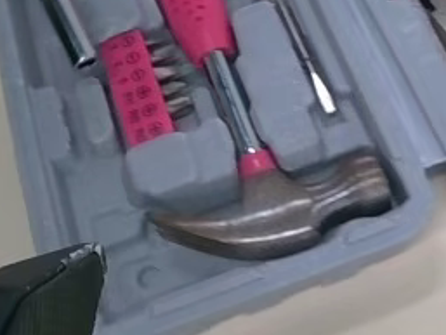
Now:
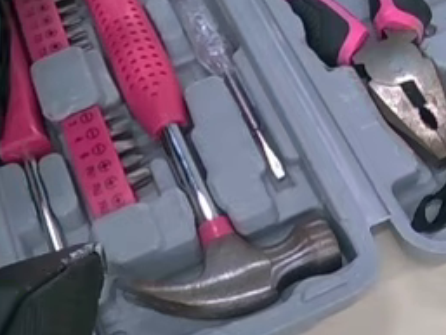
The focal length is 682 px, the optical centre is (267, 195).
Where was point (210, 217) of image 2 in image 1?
[252, 151]
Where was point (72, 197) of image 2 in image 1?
[108, 123]
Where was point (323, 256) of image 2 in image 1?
[371, 196]
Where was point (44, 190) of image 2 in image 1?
[79, 115]
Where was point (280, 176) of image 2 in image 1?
[330, 111]
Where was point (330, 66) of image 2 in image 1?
out of view
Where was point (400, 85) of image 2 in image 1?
out of view
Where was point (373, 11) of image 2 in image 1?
out of view
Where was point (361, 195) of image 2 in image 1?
[417, 134]
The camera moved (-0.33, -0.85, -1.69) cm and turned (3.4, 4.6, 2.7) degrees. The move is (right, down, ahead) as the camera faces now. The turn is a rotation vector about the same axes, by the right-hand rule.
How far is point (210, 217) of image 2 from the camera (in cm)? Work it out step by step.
Match in image 1: (252, 151)
Lens distortion: small
Corrected for the turn = (252, 151) rotated by (-3.4, -4.6, -2.7) degrees = (196, 193)
Parallax in y = 193 - 217 = -24 px
Pixels from centre = 193 - 195 = -2 px
Depth = (focal length * move down - pixels from centre * move ahead) / parallax = (682 * (-0.85) - (-2) * (-1.69)) / (-24) = (-579.7 - 3.38) / (-24) = -583.08 / (-24) = 24.3 cm
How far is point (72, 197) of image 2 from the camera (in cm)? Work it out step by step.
Match in image 1: (108, 123)
Lens distortion: small
Corrected for the turn = (108, 123) rotated by (-3.4, -4.6, -2.7) degrees = (48, 172)
Parallax in y = 172 - 197 = -25 px
Pixels from centre = 172 - 195 = -23 px
Depth = (focal length * move down - pixels from centre * move ahead) / parallax = (682 * (-0.85) - (-23) * (-1.69)) / (-25) = (-579.7 - 38.87) / (-25) = -618.57 / (-25) = 24.7 cm
